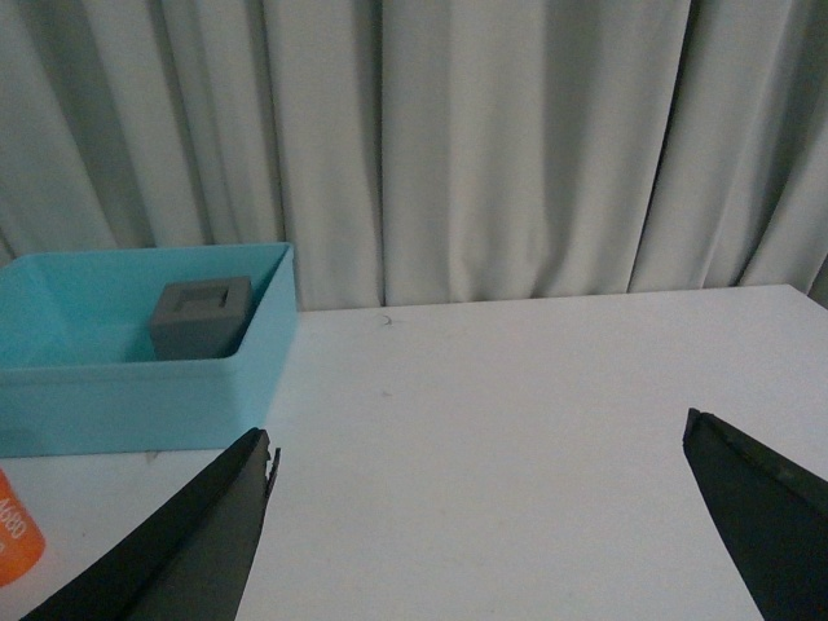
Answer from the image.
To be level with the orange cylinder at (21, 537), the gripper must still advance 15 centimeters.
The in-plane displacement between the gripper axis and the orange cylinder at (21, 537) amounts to 27 centimeters to the left and 23 centimeters down.
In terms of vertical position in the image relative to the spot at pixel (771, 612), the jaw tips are further up.
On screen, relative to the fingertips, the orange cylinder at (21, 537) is lower.
